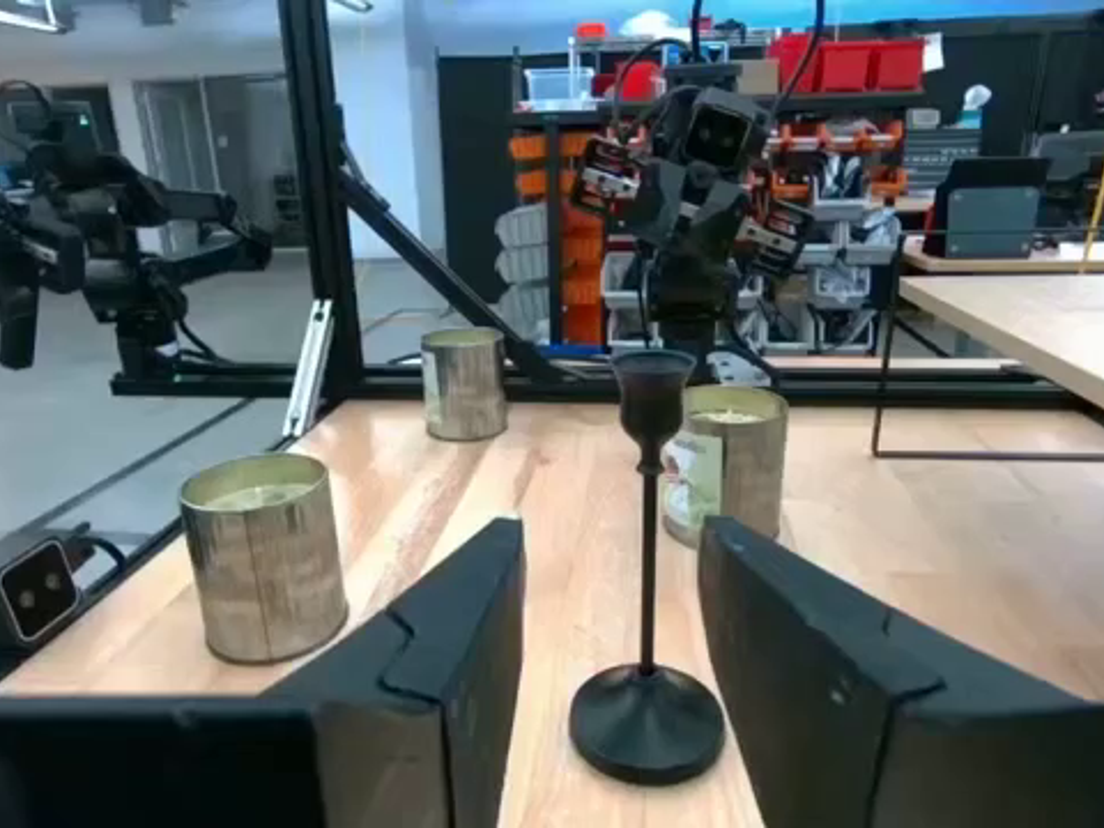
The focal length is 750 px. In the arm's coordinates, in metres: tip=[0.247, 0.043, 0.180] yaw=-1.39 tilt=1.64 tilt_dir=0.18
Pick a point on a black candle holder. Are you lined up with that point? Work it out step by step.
Black candle holder: at (647, 711)
Where the gripper would land, going straight down: below the image
Gap right in the image ≈ 0.029 m
Gap up in the image ≈ 0.171 m
Image right, in the arm's axes = (cos(yaw), sin(yaw)) = (cos(-1.39), sin(-1.39)) = (0.180, -0.984)
Image up, in the arm's axes = (-sin(yaw), cos(yaw)) = (0.984, 0.180)
Move = gap right × image right + gap up × image up = 0.029 × (0.180, -0.984) + 0.171 × (0.984, 0.180) = (0.173, 0.002) m
New position = tip + move = (0.247, 0.043) + (0.173, 0.002) = (0.420, 0.045) m
Length of the move = √(0.173² + 0.002²) = 0.173 m
Lined up (within 0.02 m)? 0.173 ≥ 0.02, so no
